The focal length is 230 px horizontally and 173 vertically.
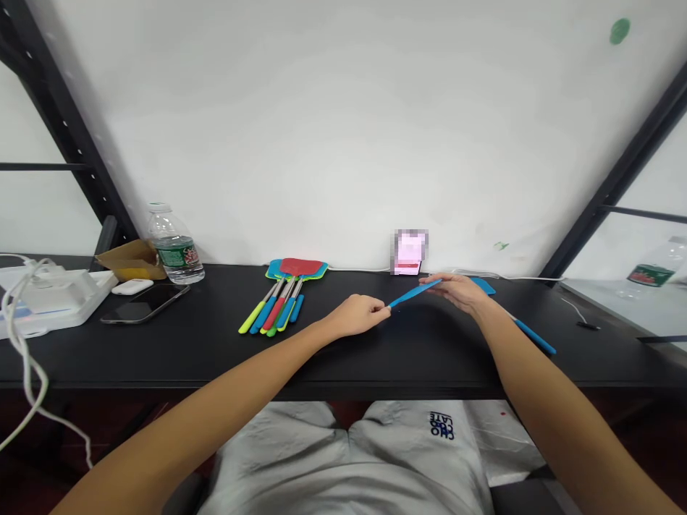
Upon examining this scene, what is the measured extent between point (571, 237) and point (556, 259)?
0.088 meters

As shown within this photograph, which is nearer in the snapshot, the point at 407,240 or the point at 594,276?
the point at 407,240

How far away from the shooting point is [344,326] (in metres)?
0.348

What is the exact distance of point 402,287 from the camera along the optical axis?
2.137 feet

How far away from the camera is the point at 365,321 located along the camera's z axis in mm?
364

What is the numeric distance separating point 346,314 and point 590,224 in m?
0.692

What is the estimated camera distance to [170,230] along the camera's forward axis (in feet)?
1.632

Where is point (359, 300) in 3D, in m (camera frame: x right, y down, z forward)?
(0.028, 0.095, 0.385)

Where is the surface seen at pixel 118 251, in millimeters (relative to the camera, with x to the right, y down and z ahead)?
(-504, -19, 589)

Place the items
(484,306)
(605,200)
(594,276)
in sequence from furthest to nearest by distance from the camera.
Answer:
(594,276), (605,200), (484,306)

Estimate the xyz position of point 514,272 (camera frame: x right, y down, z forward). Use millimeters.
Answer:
(521, 59, 645)

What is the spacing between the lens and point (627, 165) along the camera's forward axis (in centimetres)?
44.3

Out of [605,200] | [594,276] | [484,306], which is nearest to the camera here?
[484,306]

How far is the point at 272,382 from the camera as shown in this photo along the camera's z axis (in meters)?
0.281

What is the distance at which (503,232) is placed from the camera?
0.590 meters

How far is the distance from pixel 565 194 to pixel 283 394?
817 mm

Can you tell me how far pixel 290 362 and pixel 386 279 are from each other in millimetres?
420

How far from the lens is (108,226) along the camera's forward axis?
0.594 meters

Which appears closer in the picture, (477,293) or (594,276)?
(477,293)

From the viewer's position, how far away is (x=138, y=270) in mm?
563

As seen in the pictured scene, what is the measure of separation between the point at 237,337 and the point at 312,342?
0.148 meters

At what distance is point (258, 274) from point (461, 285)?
0.474 meters

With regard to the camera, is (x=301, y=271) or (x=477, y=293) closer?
(x=477, y=293)
